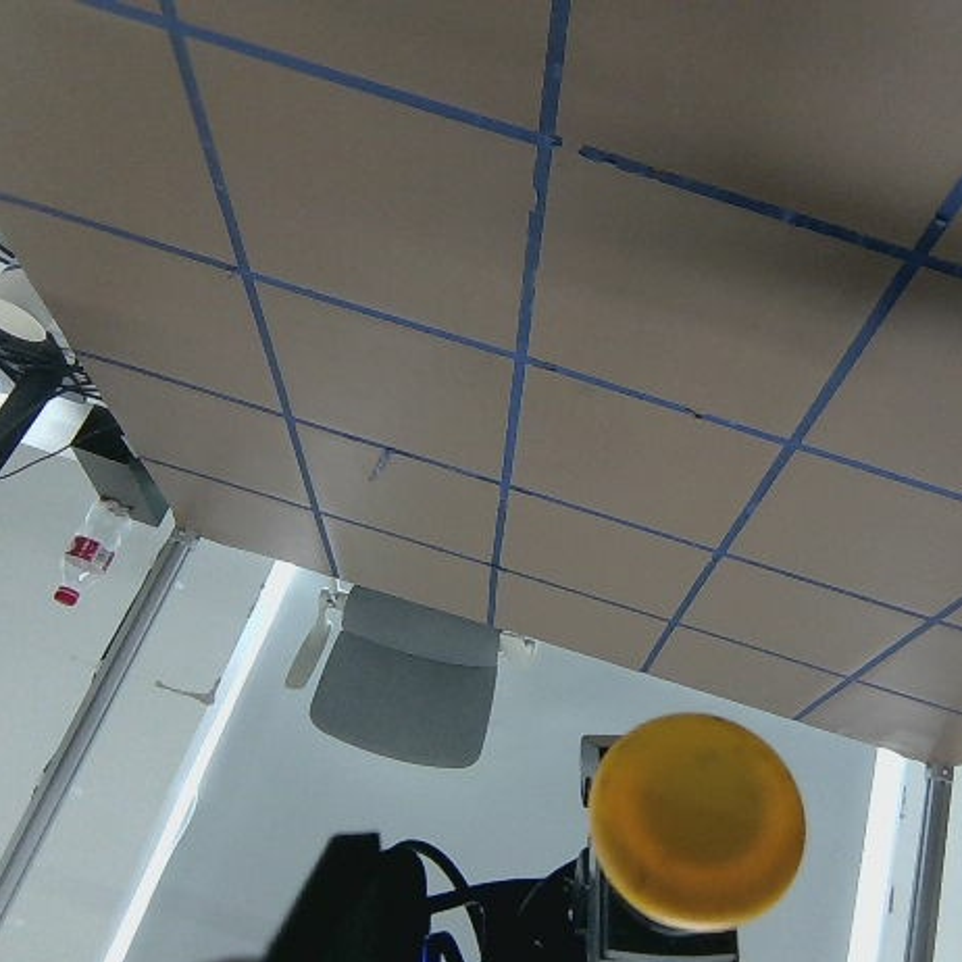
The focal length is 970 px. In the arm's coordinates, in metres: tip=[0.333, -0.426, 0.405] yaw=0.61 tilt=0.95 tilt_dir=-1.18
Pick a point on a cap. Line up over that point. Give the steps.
Cap: pixel (698, 815)
Where the gripper would land: above the image
Offset right in the image: about 0.003 m
Offset up in the image: about -0.019 m
Image right, in the arm's axes = (cos(yaw), sin(yaw)) = (cos(0.61), sin(0.61)) = (0.820, 0.573)
Image up, in the arm's axes = (-sin(yaw), cos(yaw)) = (-0.573, 0.820)
Move = offset right * image right + offset up * image up = 0.003 * (0.820, 0.573) + (-0.019) * (-0.573, 0.820) = (0.013, -0.014) m
Target = tip + move = (0.333, -0.426) + (0.013, -0.014) = (0.346, -0.440) m
Length of the move = sqrt(0.013^2 + (-0.014)^2) = 0.019 m
Already lined up (within 0.02 m)? 0.019 < 0.02, so yes
